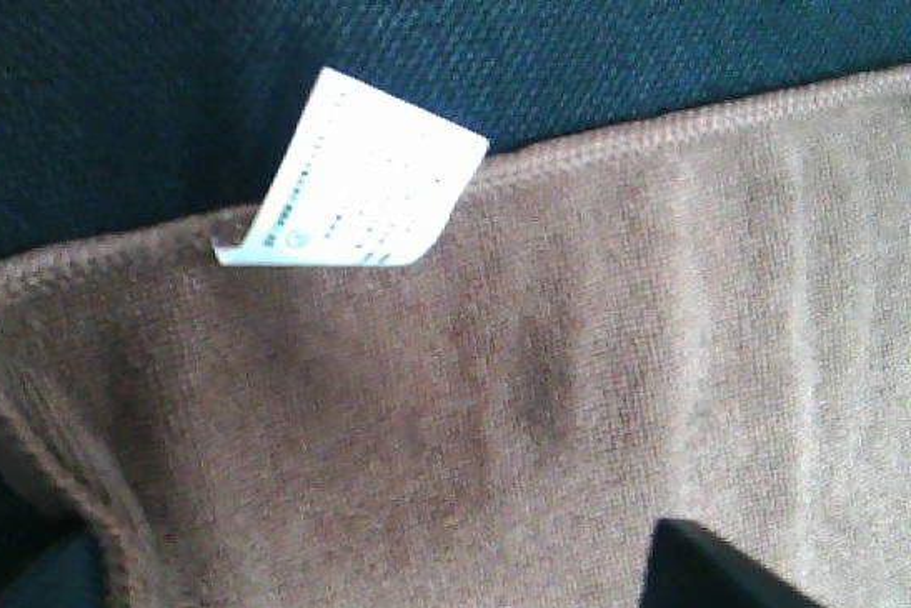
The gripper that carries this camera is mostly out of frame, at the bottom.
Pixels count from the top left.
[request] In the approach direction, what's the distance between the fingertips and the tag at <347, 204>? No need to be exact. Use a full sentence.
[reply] The remaining forward travel before the fingers are even with the tag at <347, 204> is 2 centimetres.
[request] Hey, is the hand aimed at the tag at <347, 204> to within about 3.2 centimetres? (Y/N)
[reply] N
